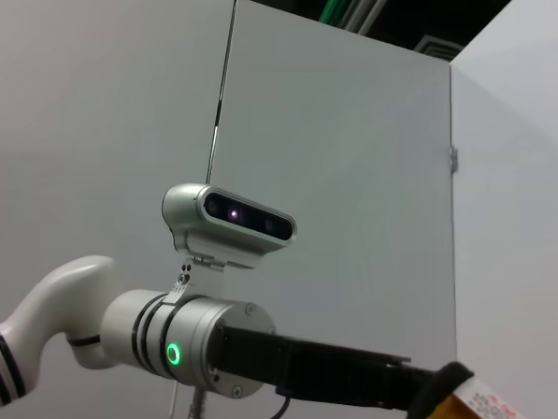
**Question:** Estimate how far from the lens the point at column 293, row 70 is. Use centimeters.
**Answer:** 97.2 cm.

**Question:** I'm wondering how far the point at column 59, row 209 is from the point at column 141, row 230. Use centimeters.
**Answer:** 10.9 cm.

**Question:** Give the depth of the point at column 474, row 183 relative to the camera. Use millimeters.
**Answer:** 927 mm.

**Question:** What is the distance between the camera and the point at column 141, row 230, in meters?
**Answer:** 0.784 m.

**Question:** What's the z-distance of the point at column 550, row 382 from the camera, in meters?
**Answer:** 0.684 m.

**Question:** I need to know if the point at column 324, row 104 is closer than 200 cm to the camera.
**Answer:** Yes.

